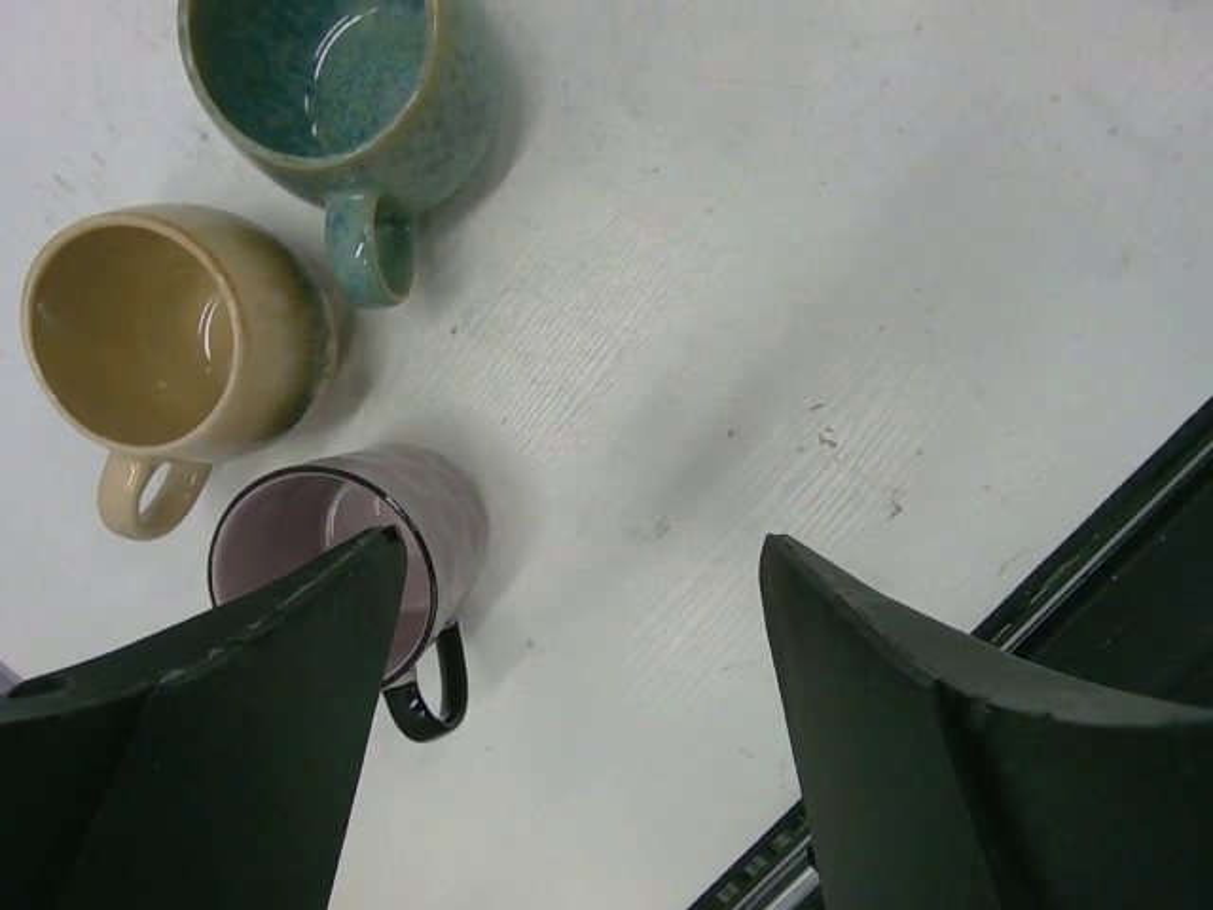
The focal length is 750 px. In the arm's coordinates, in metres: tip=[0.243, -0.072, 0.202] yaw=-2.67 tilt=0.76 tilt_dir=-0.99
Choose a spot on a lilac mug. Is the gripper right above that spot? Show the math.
Lilac mug: at (433, 522)
Spot straight below the gripper: (641, 444)
Error right in the picture ≈ -0.072 m
Error up in the picture ≈ -0.023 m
Picture right, in the arm's axes = (cos(yaw), sin(yaw)) = (cos(-2.67), sin(-2.67)) = (-0.891, -0.454)
Picture up, in the arm's axes = (-sin(yaw), cos(yaw)) = (0.454, -0.891)
Move = error right · picture right + error up · picture up = -0.072 · (-0.891, -0.454) + (-0.023) · (0.454, -0.891) = (0.054, 0.053) m
Goal = tip + move = (0.243, -0.072) + (0.054, 0.053) = (0.297, -0.019) m
Distance to move = √(0.054² + 0.053²) = 0.076 m
Lined up (within 0.02 m)? 0.076 ≥ 0.02, so no
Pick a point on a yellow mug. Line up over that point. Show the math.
Yellow mug: at (162, 332)
Spot straight below the gripper: (641, 444)
Error right in the picture ≈ -0.198 m
Error up in the picture ≈ 0.049 m
Picture right, in the arm's axes = (cos(yaw), sin(yaw)) = (cos(-2.67), sin(-2.67)) = (-0.891, -0.454)
Picture up, in the arm's axes = (-sin(yaw), cos(yaw)) = (0.454, -0.891)
Move = error right · picture right + error up · picture up = -0.198 · (-0.891, -0.454) + 0.049 · (0.454, -0.891) = (0.199, 0.046) m
Goal = tip + move = (0.243, -0.072) + (0.199, 0.046) = (0.442, -0.026) m
Distance to move = √(0.199² + 0.046²) = 0.204 m
Already lined up (within 0.02 m)? 0.204 ≥ 0.02, so no
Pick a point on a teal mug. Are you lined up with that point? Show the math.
Teal mug: at (323, 86)
Spot straight below the gripper: (641, 444)
Error right in the picture ≈ -0.138 m
Error up in the picture ≈ 0.154 m
Picture right, in the arm's axes = (cos(yaw), sin(yaw)) = (cos(-2.67), sin(-2.67)) = (-0.891, -0.454)
Picture up, in the arm's axes = (-sin(yaw), cos(yaw)) = (0.454, -0.891)
Move = error right · picture right + error up · picture up = -0.138 · (-0.891, -0.454) + 0.154 · (0.454, -0.891) = (0.193, -0.075) m
Goal = tip + move = (0.243, -0.072) + (0.193, -0.075) = (0.436, -0.147) m
Distance to move = √(0.193² + (-0.075)²) = 0.207 m
Lined up (within 0.02 m)? 0.207 ≥ 0.02, so no
